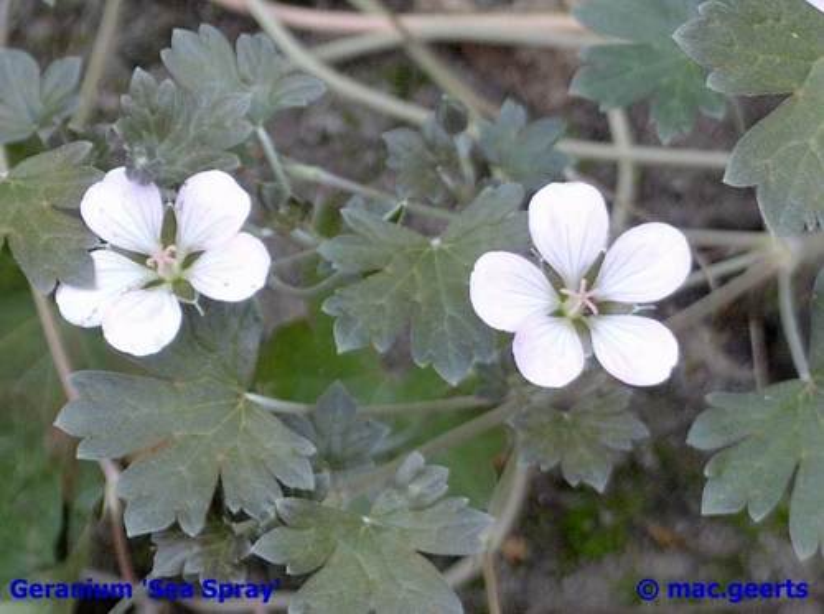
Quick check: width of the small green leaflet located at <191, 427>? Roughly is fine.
1 inch.
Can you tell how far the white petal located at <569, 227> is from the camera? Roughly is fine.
5 inches.
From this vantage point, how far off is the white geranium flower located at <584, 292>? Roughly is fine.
5 inches.
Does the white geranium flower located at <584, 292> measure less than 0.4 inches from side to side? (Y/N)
N.
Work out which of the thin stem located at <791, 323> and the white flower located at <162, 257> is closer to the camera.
The white flower.
